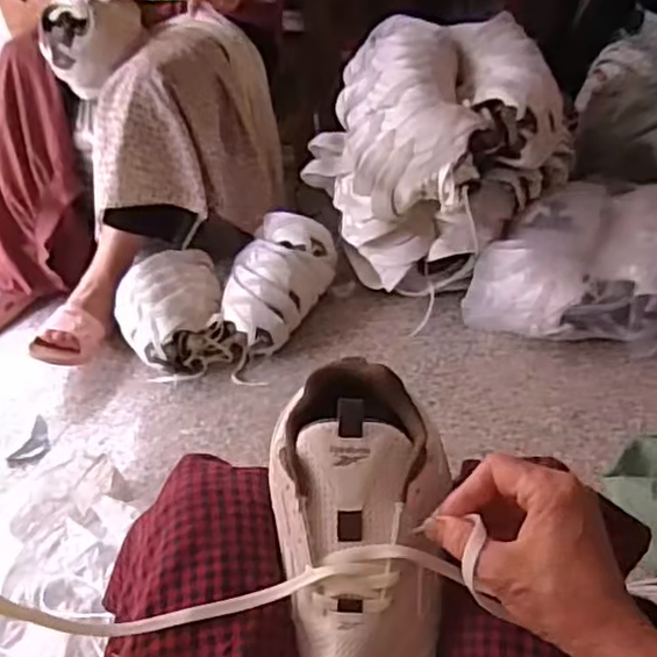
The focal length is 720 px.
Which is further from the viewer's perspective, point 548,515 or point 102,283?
point 102,283

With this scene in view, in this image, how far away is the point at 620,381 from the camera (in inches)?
45.48

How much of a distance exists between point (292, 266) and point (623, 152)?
69.1 centimetres

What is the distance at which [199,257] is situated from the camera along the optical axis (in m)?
1.422

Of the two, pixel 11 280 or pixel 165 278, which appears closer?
pixel 165 278

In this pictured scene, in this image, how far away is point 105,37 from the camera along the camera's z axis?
1331 mm

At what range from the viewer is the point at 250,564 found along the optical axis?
0.447 metres

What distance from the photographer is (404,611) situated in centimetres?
42.5

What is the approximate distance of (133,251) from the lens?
138.5 centimetres

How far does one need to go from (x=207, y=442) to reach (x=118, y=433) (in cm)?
15.5

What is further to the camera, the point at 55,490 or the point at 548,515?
the point at 55,490

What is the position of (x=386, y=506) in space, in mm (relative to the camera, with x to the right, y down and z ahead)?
(36, 111, 429)

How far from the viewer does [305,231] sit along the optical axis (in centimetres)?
138.4

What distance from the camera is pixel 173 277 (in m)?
1.307

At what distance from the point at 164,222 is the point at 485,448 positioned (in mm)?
726

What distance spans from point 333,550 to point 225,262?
116.0 centimetres

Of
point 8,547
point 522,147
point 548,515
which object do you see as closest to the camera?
point 548,515

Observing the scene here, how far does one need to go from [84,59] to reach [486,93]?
0.648 metres

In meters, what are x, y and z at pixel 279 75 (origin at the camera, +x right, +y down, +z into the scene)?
(-0.102, -0.519, 1.755)

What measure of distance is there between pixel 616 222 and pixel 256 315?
0.652 metres

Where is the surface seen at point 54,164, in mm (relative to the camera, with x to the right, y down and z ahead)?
(-487, -267, 1419)

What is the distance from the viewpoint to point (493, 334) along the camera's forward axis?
1.300m

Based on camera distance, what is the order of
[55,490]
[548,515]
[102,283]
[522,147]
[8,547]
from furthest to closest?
[102,283], [522,147], [55,490], [8,547], [548,515]
